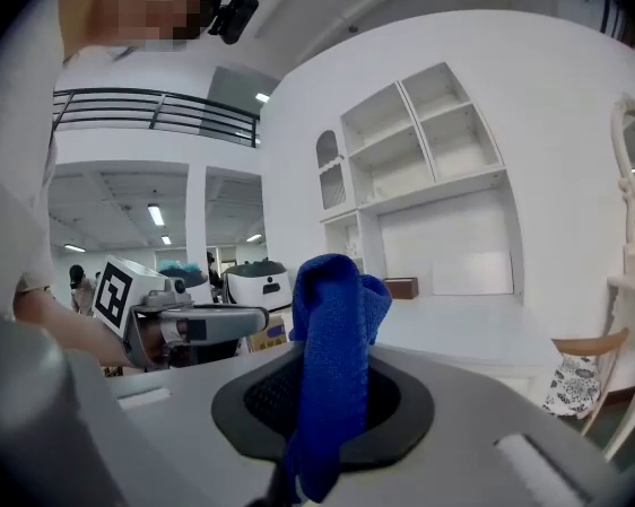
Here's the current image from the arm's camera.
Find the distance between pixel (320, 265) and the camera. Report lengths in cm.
~10.0 cm
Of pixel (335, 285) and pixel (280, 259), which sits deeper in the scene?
pixel (280, 259)
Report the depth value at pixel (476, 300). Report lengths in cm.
~57.4 cm
